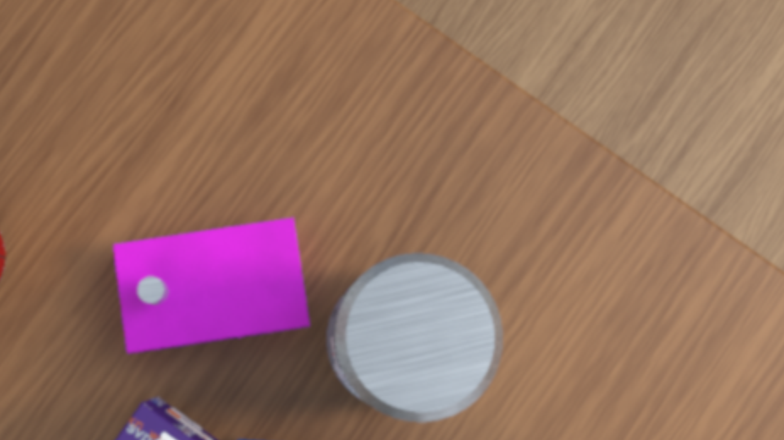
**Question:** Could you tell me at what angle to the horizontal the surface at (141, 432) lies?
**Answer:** 0°

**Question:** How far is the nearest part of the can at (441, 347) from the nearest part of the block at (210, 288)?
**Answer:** 9 millimetres

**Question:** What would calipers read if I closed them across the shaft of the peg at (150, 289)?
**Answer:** 12 millimetres

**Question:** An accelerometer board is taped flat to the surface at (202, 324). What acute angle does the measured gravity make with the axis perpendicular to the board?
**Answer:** 0°

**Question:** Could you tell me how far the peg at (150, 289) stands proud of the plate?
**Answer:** 19 millimetres

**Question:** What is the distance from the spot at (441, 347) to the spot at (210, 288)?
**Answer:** 141 millimetres

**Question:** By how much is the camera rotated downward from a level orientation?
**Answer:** 82°

